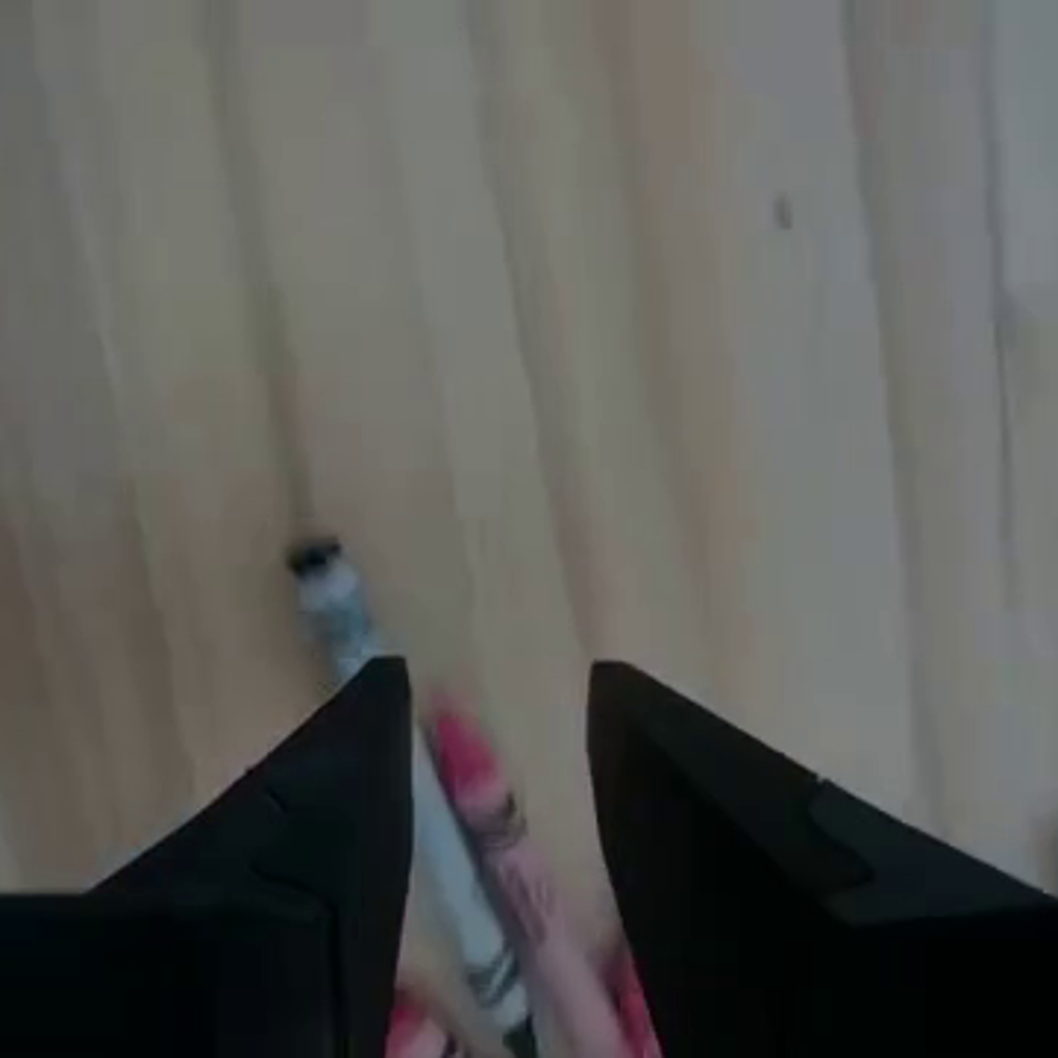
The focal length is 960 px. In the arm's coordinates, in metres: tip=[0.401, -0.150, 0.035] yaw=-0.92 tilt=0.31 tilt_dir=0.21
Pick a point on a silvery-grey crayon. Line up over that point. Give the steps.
Silvery-grey crayon: pixel (333, 603)
Going straight down, the gripper lands at: (447, 636)
Offset right in the picture ≈ -0.017 m
Offset up in the picture ≈ 0.006 m
Picture right, in the arm's axes = (cos(yaw), sin(yaw)) = (cos(-0.92), sin(-0.92)) = (0.606, -0.796)
Picture up, in the arm's axes = (-sin(yaw), cos(yaw)) = (0.796, 0.606)
Move = offset right · picture right + offset up · picture up = -0.017 · (0.606, -0.796) + 0.006 · (0.796, 0.606) = (-0.006, 0.017) m
Goal = tip + move = (0.401, -0.150) + (-0.006, 0.017) = (0.395, -0.133) m
Length of the move = √((-0.006)² + 0.017²) = 0.018 m
Lined up already (within 0.02 m)? 0.018 < 0.02, so yes
